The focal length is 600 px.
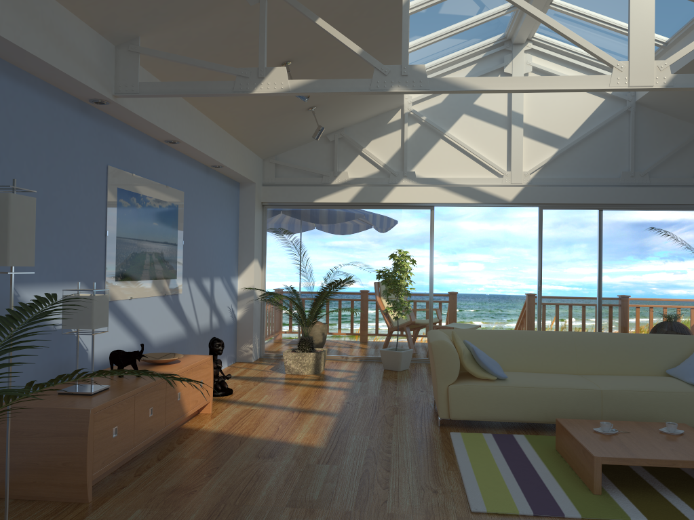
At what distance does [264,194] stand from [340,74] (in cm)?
238

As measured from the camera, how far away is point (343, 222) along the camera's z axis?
7708mm

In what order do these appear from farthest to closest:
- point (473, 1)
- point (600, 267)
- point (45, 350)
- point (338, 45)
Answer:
point (600, 267), point (473, 1), point (338, 45), point (45, 350)

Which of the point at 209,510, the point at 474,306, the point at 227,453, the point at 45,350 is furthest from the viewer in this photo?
the point at 474,306

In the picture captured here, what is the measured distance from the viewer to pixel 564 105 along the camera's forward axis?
744 cm

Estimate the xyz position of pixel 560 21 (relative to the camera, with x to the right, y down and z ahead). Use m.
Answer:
(2.41, -2.70, 6.80)

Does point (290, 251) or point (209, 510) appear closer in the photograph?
point (209, 510)

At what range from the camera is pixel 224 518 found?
2.78 m

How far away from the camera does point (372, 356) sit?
25.1 feet

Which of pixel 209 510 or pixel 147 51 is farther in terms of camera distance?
pixel 147 51

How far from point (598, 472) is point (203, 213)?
14.3 feet

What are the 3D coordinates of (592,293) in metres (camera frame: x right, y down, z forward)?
(3.00, 0.41, 7.34)

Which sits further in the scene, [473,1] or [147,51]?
[473,1]

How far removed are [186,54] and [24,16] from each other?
1442 mm

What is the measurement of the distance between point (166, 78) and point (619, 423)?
396cm

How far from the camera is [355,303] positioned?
25.2 ft

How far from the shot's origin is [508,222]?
45.5ft

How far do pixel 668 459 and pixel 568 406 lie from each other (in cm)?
122

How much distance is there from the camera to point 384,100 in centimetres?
709

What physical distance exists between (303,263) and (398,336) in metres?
1.53

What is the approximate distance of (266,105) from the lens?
5841mm

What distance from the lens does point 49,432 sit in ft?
9.62

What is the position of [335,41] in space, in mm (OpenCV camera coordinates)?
(-95, -1804, 4951)
